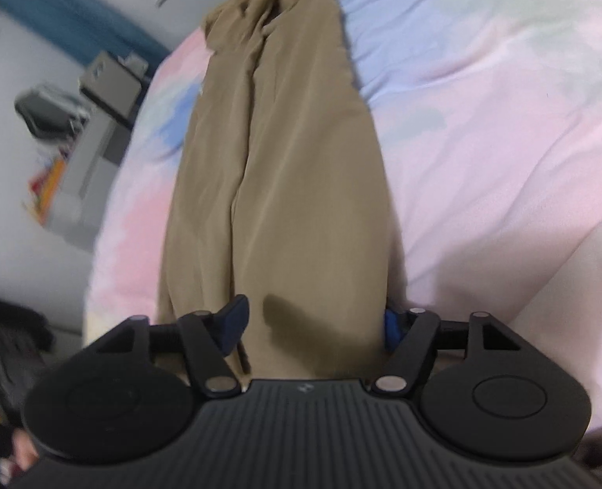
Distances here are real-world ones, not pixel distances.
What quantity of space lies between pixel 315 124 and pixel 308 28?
149 millimetres

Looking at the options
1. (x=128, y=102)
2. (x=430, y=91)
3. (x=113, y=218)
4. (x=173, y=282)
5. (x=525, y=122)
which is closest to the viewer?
(x=525, y=122)

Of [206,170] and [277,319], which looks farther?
[206,170]

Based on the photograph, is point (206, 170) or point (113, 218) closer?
point (206, 170)

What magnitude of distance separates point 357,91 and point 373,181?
0.265ft

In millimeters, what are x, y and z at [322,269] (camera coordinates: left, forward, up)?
(-12, 161, -14)

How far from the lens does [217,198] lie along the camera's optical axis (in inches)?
9.70

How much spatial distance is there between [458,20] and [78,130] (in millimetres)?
1885

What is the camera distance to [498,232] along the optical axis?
0.120 metres

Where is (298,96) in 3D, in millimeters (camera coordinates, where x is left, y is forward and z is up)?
(2, 219, 123)

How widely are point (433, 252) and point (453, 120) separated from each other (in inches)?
3.38

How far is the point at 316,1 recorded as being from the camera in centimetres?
25.7

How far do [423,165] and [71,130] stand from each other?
6.732ft

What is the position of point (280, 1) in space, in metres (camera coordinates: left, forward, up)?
(0.033, 0.314, 0.352)

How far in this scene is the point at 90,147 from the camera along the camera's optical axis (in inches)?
43.03

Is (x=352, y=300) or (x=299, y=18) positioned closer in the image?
(x=352, y=300)

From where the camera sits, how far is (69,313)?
110.7cm

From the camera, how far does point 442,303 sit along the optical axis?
133 millimetres

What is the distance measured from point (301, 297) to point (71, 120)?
2.063 meters

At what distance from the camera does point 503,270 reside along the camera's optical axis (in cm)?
11.5

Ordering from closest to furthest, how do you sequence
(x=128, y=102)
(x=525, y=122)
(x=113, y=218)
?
(x=525, y=122) → (x=113, y=218) → (x=128, y=102)

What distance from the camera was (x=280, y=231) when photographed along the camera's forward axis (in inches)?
7.33

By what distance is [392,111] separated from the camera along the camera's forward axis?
181 millimetres
